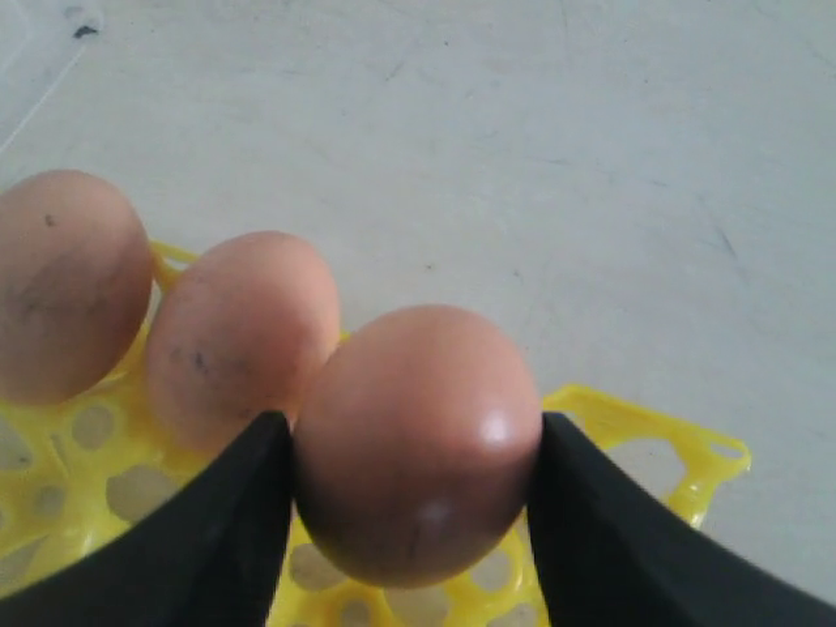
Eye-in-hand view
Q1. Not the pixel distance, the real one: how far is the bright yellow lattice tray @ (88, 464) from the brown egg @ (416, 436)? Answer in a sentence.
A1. The real-world distance between the bright yellow lattice tray @ (88, 464) and the brown egg @ (416, 436) is approximately 13.5 centimetres.

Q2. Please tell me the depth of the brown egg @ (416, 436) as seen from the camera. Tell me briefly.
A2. The brown egg @ (416, 436) is at a depth of 10.0 centimetres.

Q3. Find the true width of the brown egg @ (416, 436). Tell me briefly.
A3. The estimated width of the brown egg @ (416, 436) is 4.0 centimetres.

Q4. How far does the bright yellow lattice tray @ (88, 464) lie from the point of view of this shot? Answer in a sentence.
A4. The photo places the bright yellow lattice tray @ (88, 464) at a depth of 19.0 centimetres.

